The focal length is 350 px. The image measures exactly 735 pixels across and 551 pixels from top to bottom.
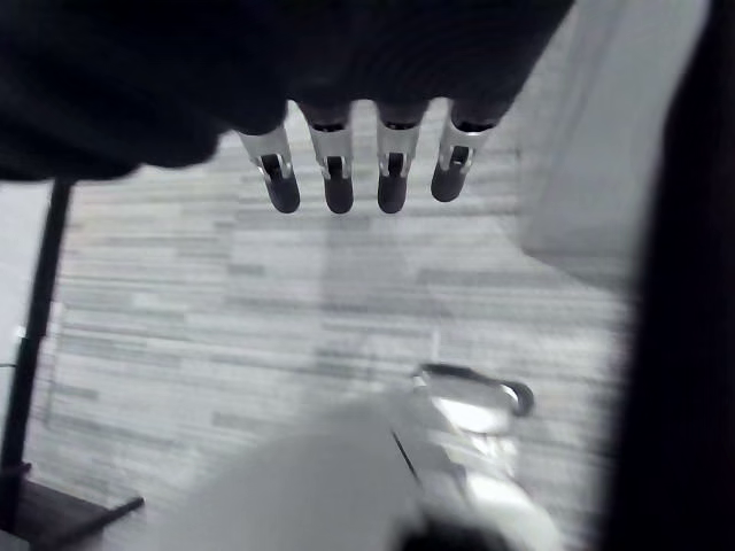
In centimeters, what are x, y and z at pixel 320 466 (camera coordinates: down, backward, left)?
(8.5, -16.7, 1.8)

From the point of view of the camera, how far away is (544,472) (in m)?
0.56

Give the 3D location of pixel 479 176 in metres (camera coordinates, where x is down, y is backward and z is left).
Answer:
(-0.213, -0.658, -0.230)

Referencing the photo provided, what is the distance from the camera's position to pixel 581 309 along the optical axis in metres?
0.57

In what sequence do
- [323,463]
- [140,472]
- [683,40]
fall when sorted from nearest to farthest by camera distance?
[323,463] < [683,40] < [140,472]

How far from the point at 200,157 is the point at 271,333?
0.71 metres

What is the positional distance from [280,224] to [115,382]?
545 millimetres

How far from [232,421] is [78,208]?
2.412 ft

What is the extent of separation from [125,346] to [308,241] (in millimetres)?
515

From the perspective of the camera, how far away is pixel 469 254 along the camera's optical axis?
64.2cm

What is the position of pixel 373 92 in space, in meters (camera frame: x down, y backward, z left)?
(-0.031, -0.056, -0.003)

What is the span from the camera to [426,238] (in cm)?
67.3

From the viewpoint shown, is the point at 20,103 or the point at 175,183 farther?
the point at 175,183

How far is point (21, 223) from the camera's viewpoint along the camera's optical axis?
2.752ft

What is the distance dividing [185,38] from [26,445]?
1226 mm

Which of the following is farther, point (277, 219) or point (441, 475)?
point (277, 219)

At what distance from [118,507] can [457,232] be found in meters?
0.92

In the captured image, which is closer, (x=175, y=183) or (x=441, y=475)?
(x=441, y=475)

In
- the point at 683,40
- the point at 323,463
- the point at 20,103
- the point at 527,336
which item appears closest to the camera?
the point at 20,103

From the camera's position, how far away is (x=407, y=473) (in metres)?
0.15

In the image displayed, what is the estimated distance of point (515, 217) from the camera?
62.6 cm

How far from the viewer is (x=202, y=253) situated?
32.12 inches

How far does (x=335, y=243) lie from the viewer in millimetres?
725
